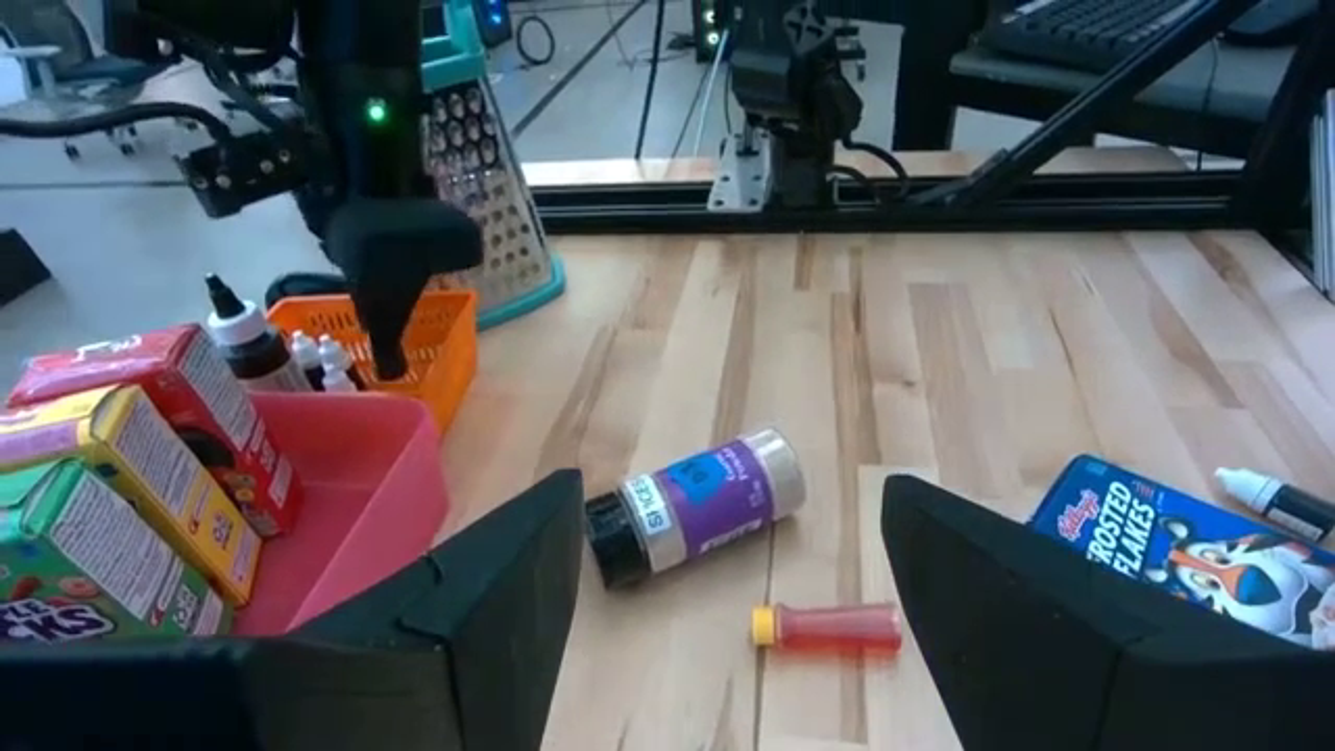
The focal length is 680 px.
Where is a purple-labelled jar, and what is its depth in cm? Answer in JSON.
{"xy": [699, 501], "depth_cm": 32.3}
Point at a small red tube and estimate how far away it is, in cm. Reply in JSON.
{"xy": [837, 622], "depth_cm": 29.9}
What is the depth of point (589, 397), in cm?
45.7
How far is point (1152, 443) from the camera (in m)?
0.38
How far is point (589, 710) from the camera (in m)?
0.29
